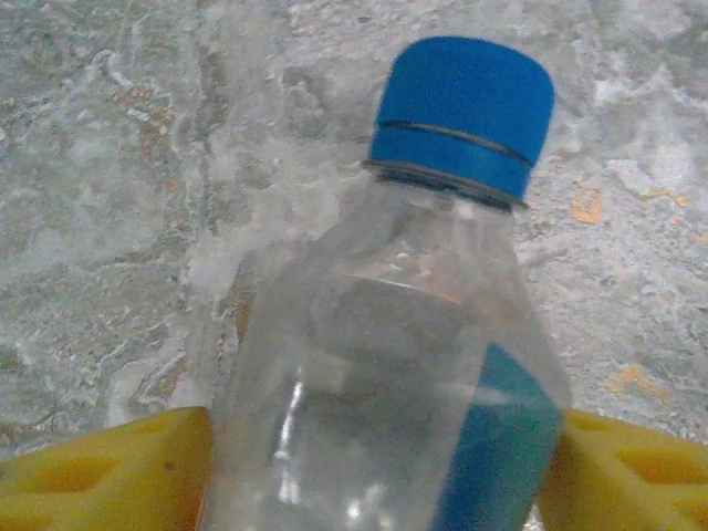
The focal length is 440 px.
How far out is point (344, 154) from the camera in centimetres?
10.9

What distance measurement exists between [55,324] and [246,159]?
72 mm

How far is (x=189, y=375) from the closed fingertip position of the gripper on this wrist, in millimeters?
55

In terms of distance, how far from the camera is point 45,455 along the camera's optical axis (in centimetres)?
6.9

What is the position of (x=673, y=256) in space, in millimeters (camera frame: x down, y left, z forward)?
(-2, -78, 106)

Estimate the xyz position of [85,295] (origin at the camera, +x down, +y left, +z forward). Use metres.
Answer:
(0.008, 0.076, 0.119)

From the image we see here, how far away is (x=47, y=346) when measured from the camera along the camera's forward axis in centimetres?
12.2

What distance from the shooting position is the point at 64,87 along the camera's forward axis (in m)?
0.113

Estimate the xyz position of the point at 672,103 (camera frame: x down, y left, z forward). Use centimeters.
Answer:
(-3.9, -7.4, 10.2)

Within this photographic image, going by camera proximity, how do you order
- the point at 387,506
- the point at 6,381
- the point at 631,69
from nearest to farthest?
the point at 387,506, the point at 631,69, the point at 6,381

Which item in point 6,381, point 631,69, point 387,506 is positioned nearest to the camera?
point 387,506

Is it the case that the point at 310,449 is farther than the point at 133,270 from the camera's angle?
No

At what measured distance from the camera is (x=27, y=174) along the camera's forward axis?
116 millimetres

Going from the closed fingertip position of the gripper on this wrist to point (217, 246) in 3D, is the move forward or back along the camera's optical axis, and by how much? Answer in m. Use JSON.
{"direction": "forward", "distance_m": 0.022}

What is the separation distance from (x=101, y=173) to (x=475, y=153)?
0.097 m

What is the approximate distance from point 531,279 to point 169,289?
3.74 inches

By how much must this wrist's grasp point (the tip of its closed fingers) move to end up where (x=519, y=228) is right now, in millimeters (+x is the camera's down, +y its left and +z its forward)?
(-44, -39, 15)

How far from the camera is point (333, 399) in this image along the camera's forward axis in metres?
0.072

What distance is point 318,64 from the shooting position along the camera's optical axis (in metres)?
0.107

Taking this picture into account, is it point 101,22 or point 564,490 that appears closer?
point 564,490

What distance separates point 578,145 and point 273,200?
77 mm

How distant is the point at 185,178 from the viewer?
11.3 centimetres

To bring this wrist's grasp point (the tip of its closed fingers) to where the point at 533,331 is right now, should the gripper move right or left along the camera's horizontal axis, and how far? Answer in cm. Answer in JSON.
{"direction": "right", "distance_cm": 4.2}

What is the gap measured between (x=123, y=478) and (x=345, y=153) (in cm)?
8.2

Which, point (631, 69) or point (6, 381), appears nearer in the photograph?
point (631, 69)

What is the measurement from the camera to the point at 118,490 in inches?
2.39
